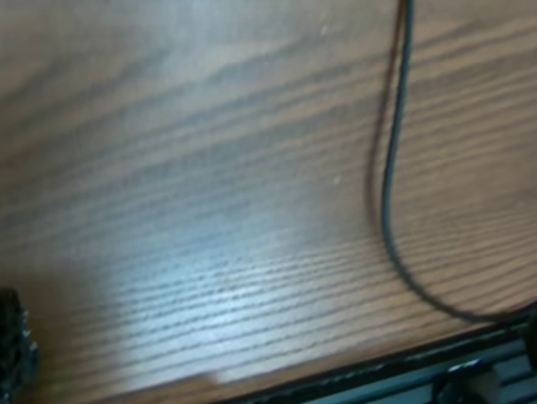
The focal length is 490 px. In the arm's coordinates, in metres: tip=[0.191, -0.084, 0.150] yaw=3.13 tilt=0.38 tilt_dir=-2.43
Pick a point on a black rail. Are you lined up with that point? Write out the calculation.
Black rail: at (493, 369)
Going straight down, the gripper lands at: (173, 145)
Error right in the picture ≈ 0.200 m
Error up in the picture ≈ -0.158 m
Picture right, in the arm's axes = (cos(yaw), sin(yaw)) = (cos(3.13), sin(3.13)) = (-1.000, 0.012)
Picture up, in the arm's axes = (-sin(yaw), cos(yaw)) = (-0.012, -1.000)
Move = error right * picture right + error up * picture up = 0.200 * (-1.000, 0.012) + (-0.158) * (-0.012, -1.000) = (-0.198, 0.160) m
New position = tip + move = (0.191, -0.084) + (-0.198, 0.160) = (-0.007, 0.076) m
Length of the move = sqrt((-0.198)^2 + 0.160^2) = 0.255 m
Lined up (within 0.02 m)? 0.255 >= 0.02, so no
